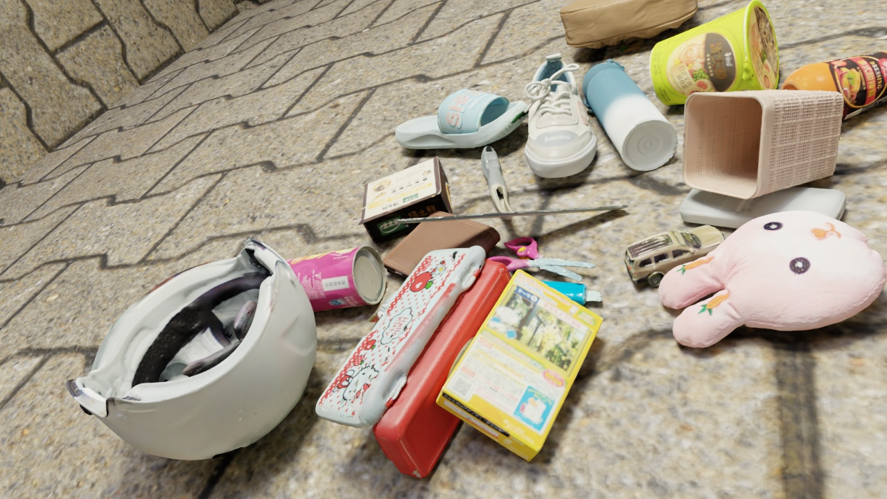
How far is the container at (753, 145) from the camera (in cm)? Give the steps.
Edges: (684, 142), (839, 142)
True size across the line of sight ~ 14.4 cm
Apparent size = 839 - 684 = 155 px
Focal length ~ 640 px
Distance = focal length * true size / apparent size = 640 * 14.4 / 155 = 59.5 cm
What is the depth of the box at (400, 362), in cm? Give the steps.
Edges: (505, 265), (382, 450)
True size across the line of sight ~ 19.8 cm
Apparent size = sqrt((505 - 382)**2 + (450 - 265)**2) = 222 px
Distance = focal length * true size / apparent size = 640 * 19.8 / 222 = 57.1 cm
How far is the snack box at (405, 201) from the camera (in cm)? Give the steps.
Edges: (358, 223), (448, 188)
True size across the line of sight ~ 12.9 cm
Apparent size = sqrt((448 - 358)**2 + (223 - 188)**2) = 97 px
Distance = focal length * true size / apparent size = 640 * 12.9 / 97 = 85.1 cm
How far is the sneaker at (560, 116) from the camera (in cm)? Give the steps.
Edges: (547, 56), (576, 174)
True size across the line of sight ~ 15.7 cm
Apparent size = sqrt((576 - 547)**2 + (174 - 56)**2) = 122 px
Distance = focal length * true size / apparent size = 640 * 15.7 / 122 = 82.4 cm
